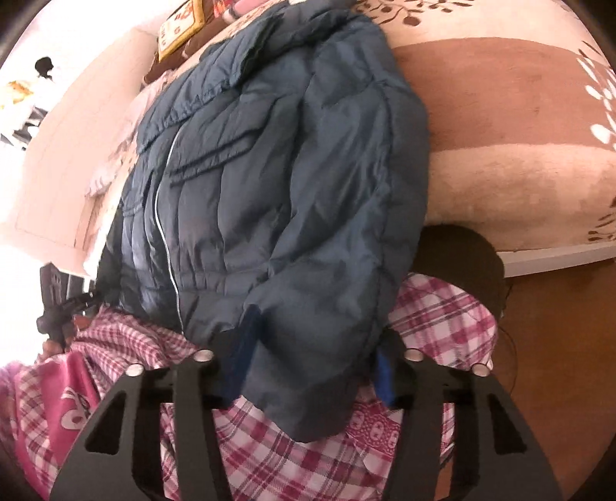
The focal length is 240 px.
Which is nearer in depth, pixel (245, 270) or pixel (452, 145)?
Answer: Pixel (452, 145) is in front.
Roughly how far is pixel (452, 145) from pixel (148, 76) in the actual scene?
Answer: I'd say 1569 mm.
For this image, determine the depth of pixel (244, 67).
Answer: Somewhere near 202 mm.
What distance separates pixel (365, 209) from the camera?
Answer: I'd estimate 117 mm.
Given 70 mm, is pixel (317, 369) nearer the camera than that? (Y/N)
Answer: N
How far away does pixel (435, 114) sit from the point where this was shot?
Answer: I'd say 134 mm.
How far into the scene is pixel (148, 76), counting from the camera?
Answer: Pixel (148, 76) sits about 862 mm away.
